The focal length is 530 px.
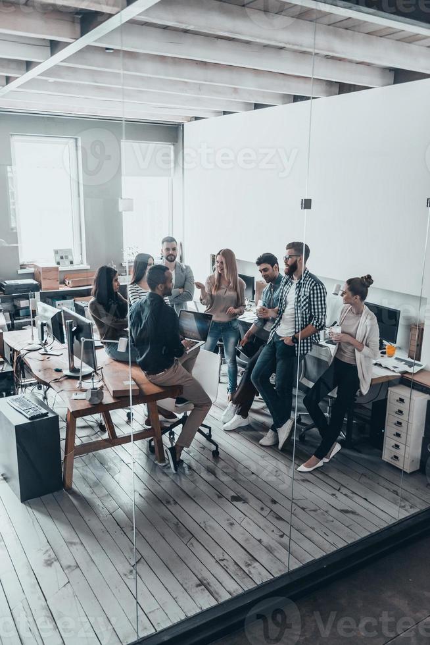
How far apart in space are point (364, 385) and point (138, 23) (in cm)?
229

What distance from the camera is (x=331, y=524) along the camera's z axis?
10.4 ft

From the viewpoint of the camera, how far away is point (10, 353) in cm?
249

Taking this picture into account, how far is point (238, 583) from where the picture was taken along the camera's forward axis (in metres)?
2.75

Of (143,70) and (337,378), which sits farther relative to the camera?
(337,378)

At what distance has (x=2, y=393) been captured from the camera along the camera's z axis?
3.19m

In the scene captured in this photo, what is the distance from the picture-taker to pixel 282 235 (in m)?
2.84

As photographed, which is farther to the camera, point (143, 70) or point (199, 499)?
point (199, 499)

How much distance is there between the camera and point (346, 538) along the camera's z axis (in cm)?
316

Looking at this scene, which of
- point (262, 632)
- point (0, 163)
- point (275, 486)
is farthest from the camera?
point (275, 486)

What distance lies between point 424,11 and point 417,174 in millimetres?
954

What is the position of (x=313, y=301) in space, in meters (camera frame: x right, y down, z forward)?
(0.54, -0.12, 2.90)

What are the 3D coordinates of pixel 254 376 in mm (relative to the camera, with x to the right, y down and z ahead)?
(214, 293, 2879)

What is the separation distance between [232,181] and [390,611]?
2376 mm

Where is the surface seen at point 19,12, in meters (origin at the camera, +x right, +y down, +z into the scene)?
(-0.83, -1.31, 2.23)

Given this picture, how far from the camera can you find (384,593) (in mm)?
2879

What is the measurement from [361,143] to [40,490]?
8.42ft

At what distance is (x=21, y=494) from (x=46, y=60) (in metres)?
2.18

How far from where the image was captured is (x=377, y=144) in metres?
2.88

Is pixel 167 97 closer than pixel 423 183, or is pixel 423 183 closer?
pixel 167 97

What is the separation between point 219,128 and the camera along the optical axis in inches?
101

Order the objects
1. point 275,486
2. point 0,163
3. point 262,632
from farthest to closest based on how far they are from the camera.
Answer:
point 275,486, point 262,632, point 0,163

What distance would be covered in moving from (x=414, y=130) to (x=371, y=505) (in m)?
2.29
